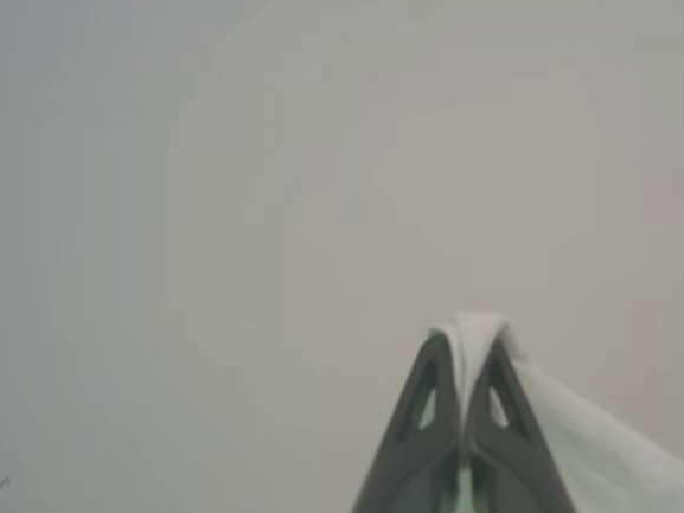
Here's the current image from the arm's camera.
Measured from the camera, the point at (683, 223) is 14.3 inches away.
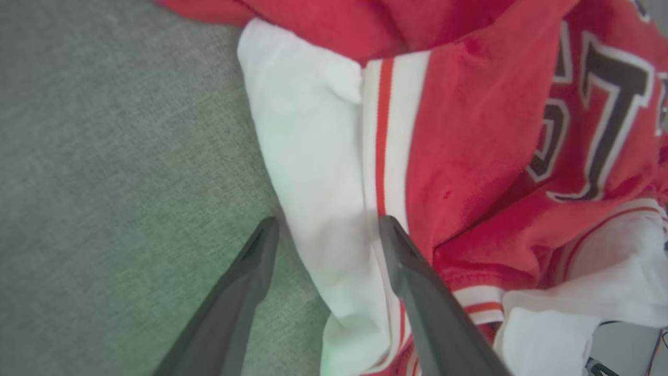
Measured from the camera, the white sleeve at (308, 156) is 3.8 inches away.
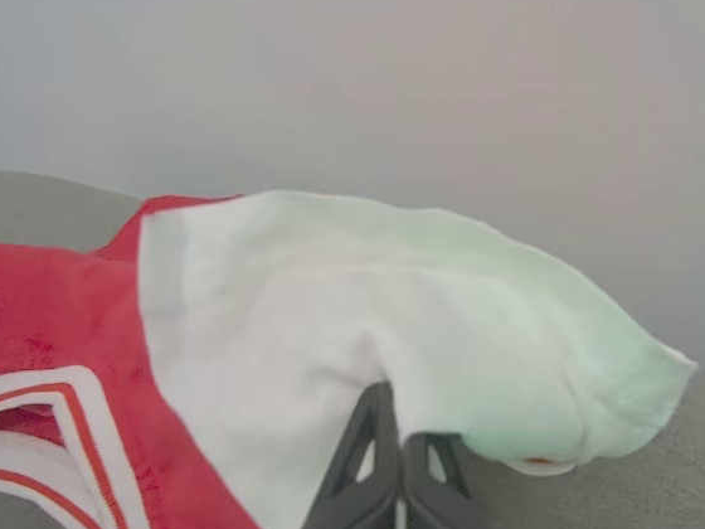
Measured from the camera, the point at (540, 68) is 16.8 inches away.
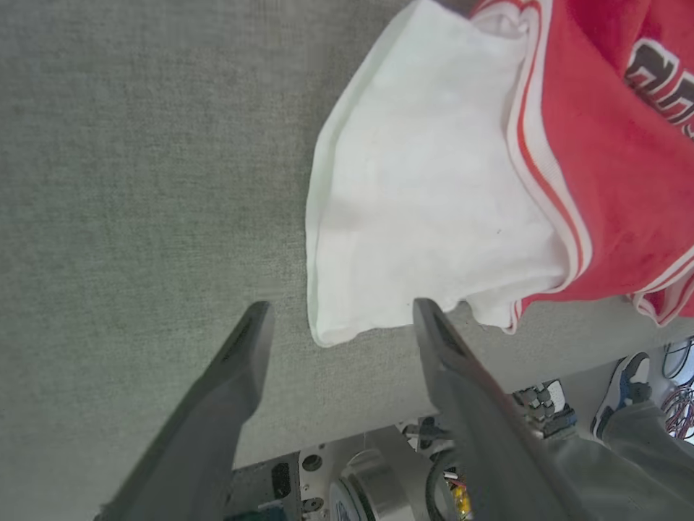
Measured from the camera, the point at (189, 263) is 5.2 inches away.
